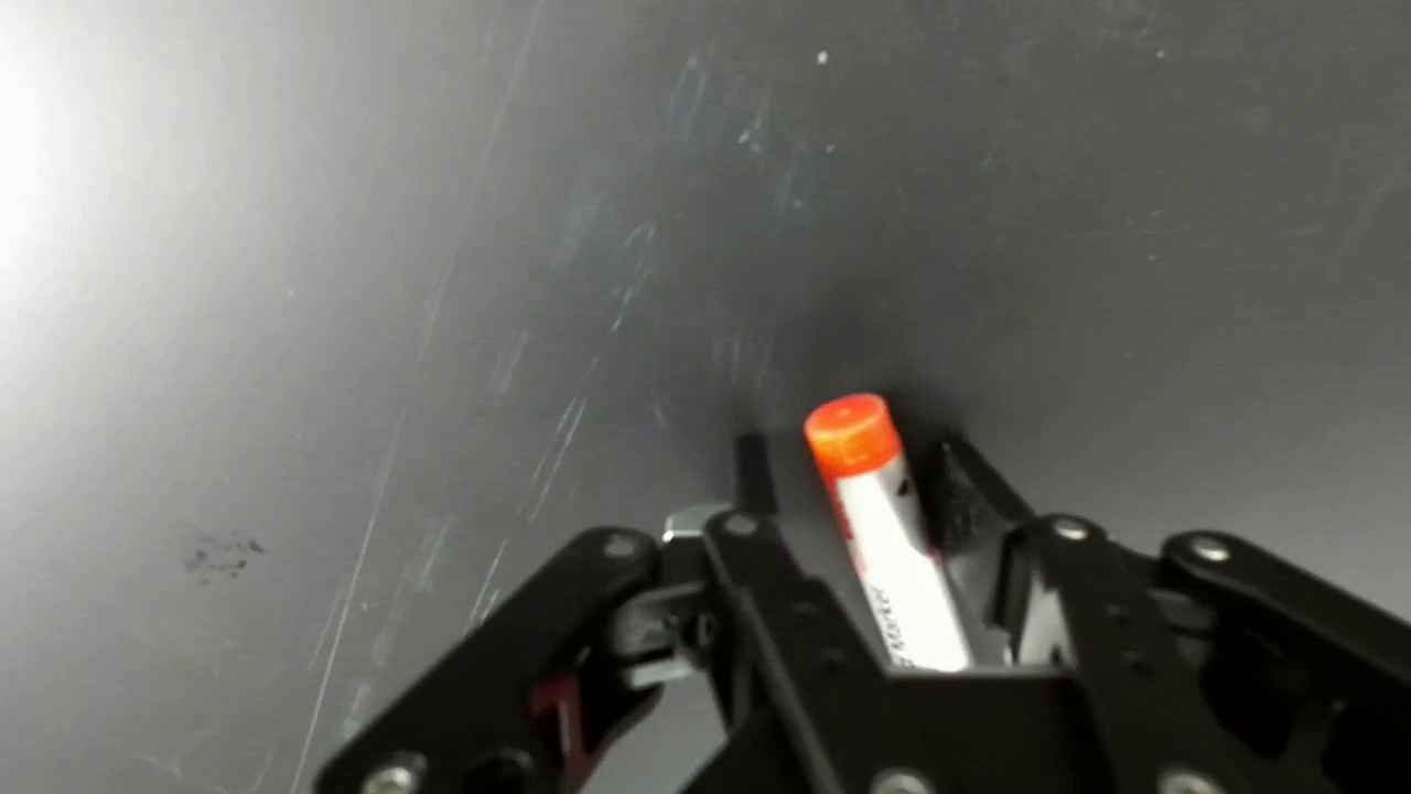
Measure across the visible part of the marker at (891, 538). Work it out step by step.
True size ≈ 1.6 cm
Opposite edges: (848, 554), (922, 527)
Apparent size = √((922 - 848)² + (554 - 527)²) = 79 px
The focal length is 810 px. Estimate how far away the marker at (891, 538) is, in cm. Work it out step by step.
Depth = focal length · true size / apparent size = 810 · 1.6 / 79 = 16.4 cm
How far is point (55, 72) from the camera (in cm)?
14.7
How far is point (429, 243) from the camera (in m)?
0.16
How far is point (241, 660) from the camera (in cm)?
20.0
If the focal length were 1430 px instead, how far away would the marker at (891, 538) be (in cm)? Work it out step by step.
Depth = focal length · true size / apparent size = 1430 · 1.6 / 79 = 29.0 cm
